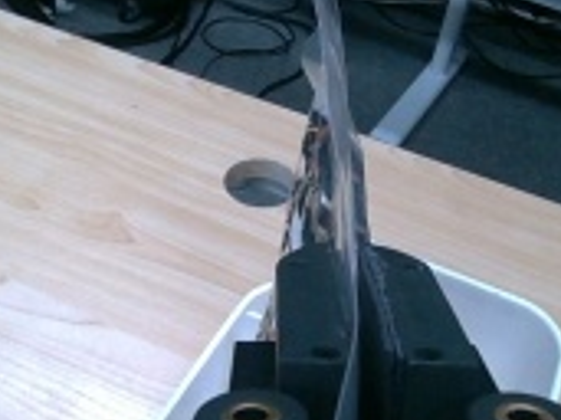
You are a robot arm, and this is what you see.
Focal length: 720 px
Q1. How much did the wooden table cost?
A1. Can't tell from the photo.

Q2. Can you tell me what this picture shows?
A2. A black gripper holds a thin, shiny plastic packet upright above a white container, with a light wooden table and some cables on the floor behind it.

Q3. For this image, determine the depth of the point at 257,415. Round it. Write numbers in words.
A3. seven centimetres

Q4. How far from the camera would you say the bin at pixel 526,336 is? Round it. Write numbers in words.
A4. thirty-four centimetres

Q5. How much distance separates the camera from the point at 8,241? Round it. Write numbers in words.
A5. forty-two centimetres

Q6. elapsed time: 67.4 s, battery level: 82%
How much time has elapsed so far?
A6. The elapsed time is 67.4 s.

